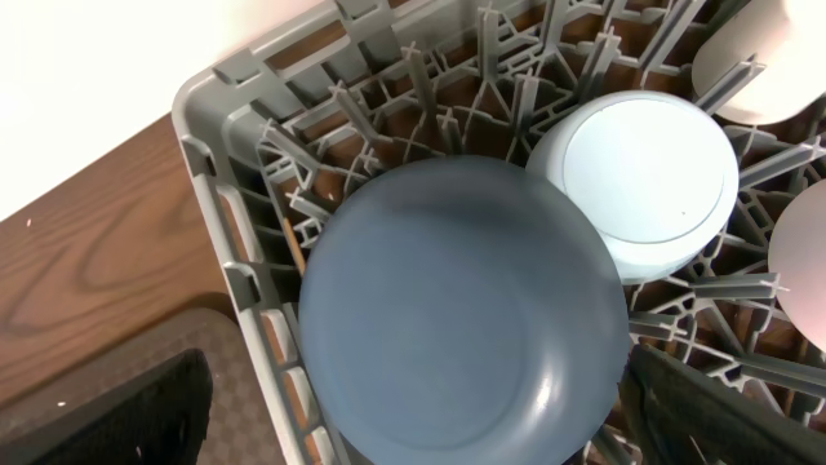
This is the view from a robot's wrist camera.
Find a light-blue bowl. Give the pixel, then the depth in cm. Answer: (465, 310), 20.7cm
